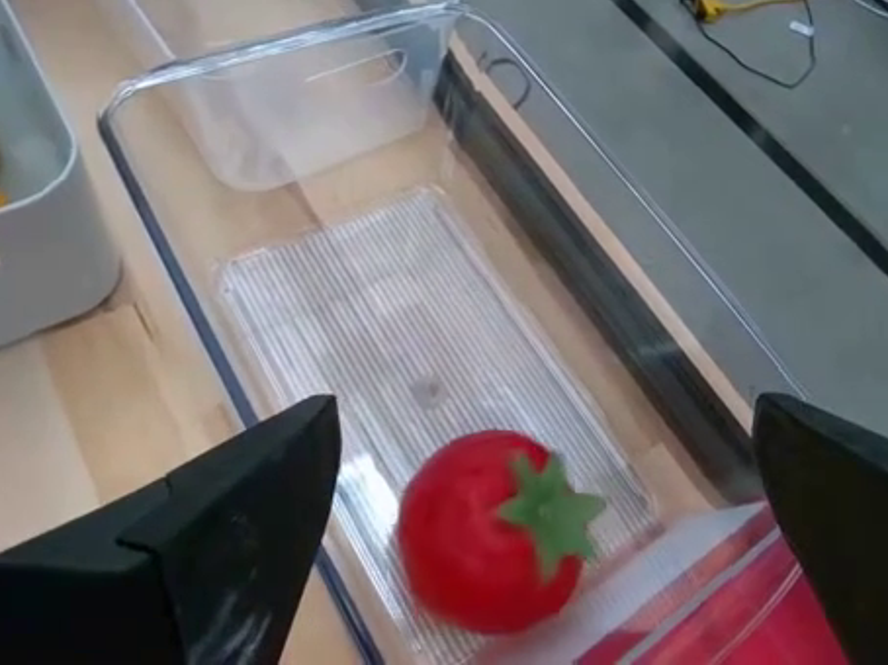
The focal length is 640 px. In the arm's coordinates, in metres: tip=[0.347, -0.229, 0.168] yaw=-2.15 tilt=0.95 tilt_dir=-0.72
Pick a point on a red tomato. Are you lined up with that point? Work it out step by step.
Red tomato: at (482, 531)
Spot straight below the gripper: (453, 558)
Gap right in the image ≈ 0.008 m
Gap up in the image ≈ 0.009 m
Image right, in the arm's axes = (cos(yaw), sin(yaw)) = (cos(-2.15), sin(-2.15)) = (-0.547, -0.837)
Image up, in the arm's axes = (-sin(yaw), cos(yaw)) = (0.837, -0.547)
Move = gap right × image right + gap up × image up = 0.008 × (-0.547, -0.837) + 0.009 × (0.837, -0.547) = (0.003, -0.012) m
Goal = tip + move = (0.347, -0.229) + (0.003, -0.012) = (0.350, -0.241) m
Distance to move = √(0.003² + (-0.012)²) = 0.012 m
Lined up (within 0.02 m)? 0.012 < 0.02, so yes
